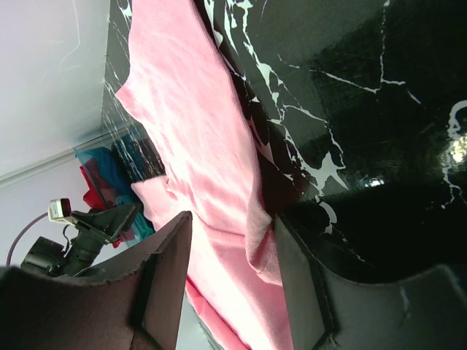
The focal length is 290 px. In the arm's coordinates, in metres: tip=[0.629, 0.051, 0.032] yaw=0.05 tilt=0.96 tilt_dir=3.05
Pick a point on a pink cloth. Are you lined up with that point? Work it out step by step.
Pink cloth: at (177, 90)
Where the gripper would land if lowered straight down: (263, 198)
Gap right in the picture ≈ -0.077 m
Gap up in the picture ≈ 0.035 m
Picture right, in the arm's axes = (cos(yaw), sin(yaw)) = (cos(0.05), sin(0.05)) = (0.999, 0.050)
Picture up, in the arm's axes = (-sin(yaw), cos(yaw)) = (-0.050, 0.999)
Move = gap right × picture right + gap up × picture up = -0.077 × (0.999, 0.050) + 0.035 × (-0.050, 0.999) = (-0.079, 0.031) m
Target = tip + move = (0.629, 0.051) + (-0.079, 0.031) = (0.550, 0.082) m
Distance to move = √((-0.079)² + 0.031²) = 0.085 m
Lined up (within 0.02 m)? 0.085 ≥ 0.02, so no
